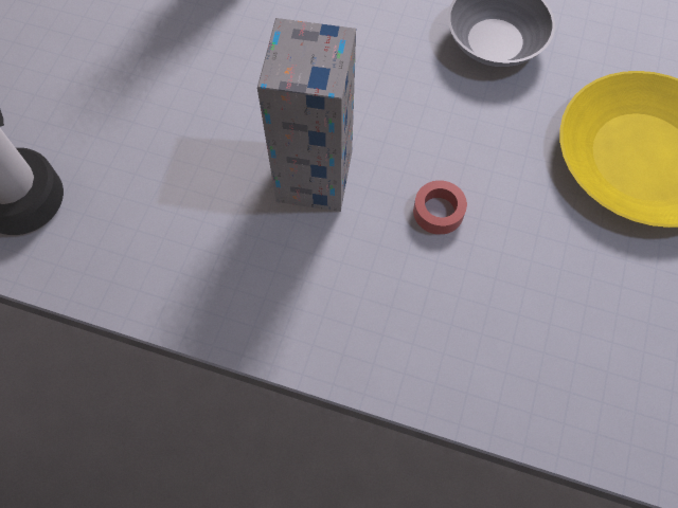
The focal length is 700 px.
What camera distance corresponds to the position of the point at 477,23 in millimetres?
786

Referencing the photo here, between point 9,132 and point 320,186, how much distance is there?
0.342 metres

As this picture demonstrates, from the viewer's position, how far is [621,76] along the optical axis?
732mm

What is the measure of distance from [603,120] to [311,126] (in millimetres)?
343

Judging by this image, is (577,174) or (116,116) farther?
(116,116)

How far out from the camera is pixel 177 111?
0.741 m

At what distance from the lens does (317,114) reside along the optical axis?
0.549m

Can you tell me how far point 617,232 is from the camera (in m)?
0.682

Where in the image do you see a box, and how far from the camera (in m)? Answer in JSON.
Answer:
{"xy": [308, 111], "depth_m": 0.547}

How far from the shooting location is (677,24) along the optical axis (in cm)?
79.1

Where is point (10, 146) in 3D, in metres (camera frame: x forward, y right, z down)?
(0.618, -0.291, -0.095)

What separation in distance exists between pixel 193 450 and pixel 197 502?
0.335 feet

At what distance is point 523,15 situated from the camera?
0.779 meters

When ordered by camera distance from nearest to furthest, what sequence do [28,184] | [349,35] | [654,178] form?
[349,35]
[28,184]
[654,178]

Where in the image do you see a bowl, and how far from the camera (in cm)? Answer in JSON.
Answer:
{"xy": [501, 30], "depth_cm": 78.2}

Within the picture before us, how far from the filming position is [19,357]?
151.0cm

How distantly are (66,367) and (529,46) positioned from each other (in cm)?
118.1

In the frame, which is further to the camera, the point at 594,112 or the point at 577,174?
the point at 594,112

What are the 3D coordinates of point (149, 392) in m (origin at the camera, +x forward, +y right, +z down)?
(1.479, -0.401, 0.293)
